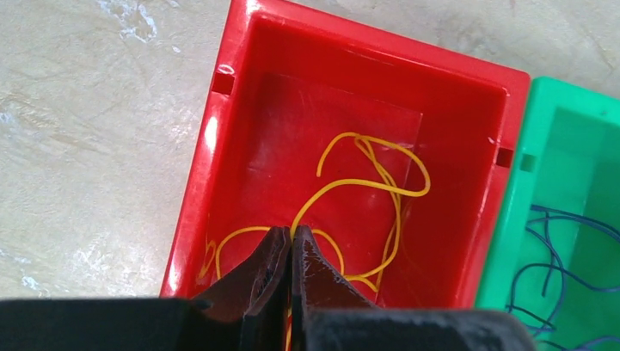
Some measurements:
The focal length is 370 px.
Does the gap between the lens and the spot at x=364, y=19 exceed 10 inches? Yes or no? no
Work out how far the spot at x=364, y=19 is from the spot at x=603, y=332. approximately 8.8 inches
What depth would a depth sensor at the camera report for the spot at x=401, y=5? approximately 8.5 inches
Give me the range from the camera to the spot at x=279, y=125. approximately 8.2 inches
